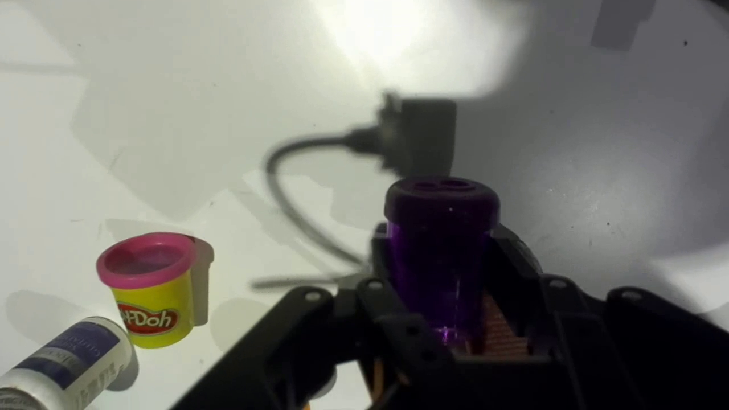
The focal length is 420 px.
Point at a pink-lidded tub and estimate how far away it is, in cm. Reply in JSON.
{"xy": [150, 293], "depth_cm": 22.8}
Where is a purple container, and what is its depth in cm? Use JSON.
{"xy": [441, 208], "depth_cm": 15.0}
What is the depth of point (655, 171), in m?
0.22
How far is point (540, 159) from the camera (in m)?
0.22
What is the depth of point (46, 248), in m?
0.28
